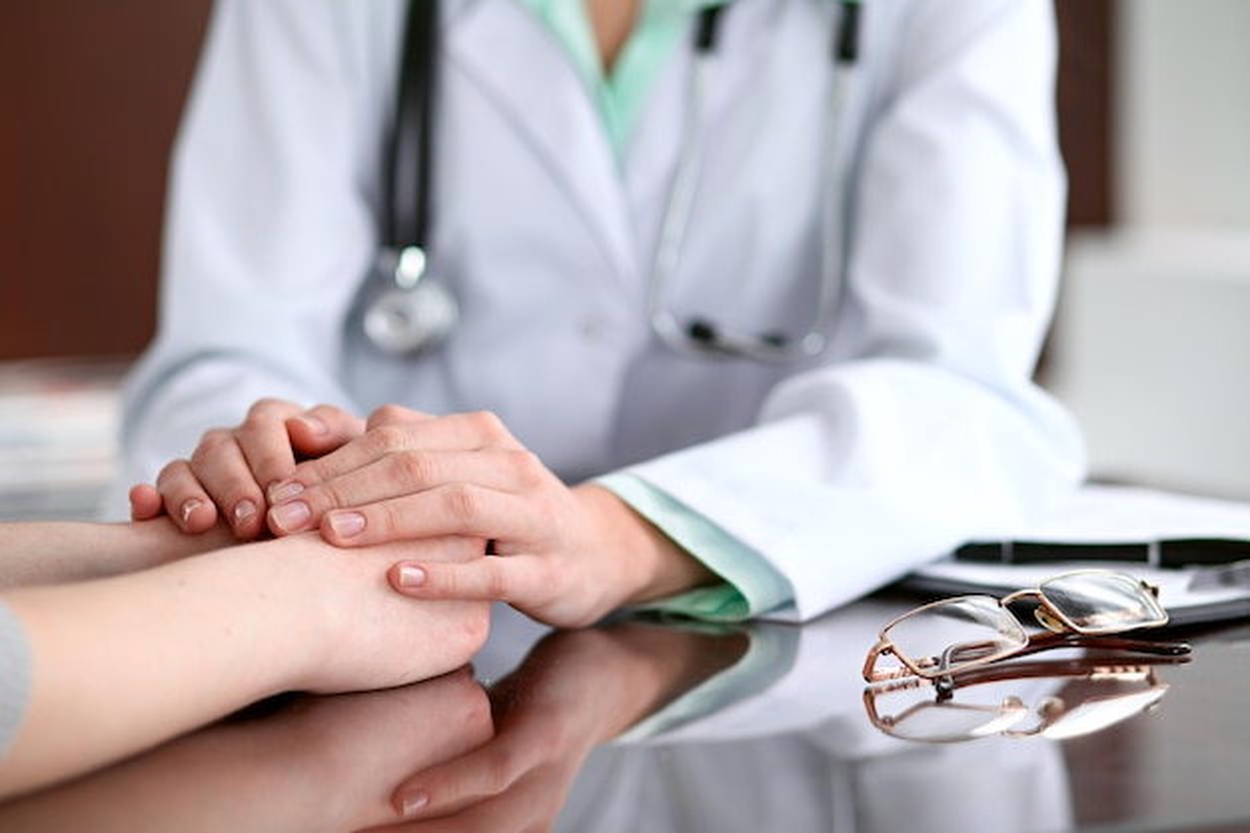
(1) Which is nearer in depth, the stethoscope chest piece or the pair of eyeglasses at pixel (1007,638)?
Solution: The pair of eyeglasses
(2) From this photo, how wide is the stethoscope chest piece?
Solution: ~2.0 inches
(3) real length of the eyeglasses lens at pixel (957,636)?
Solution: ~2.0 inches
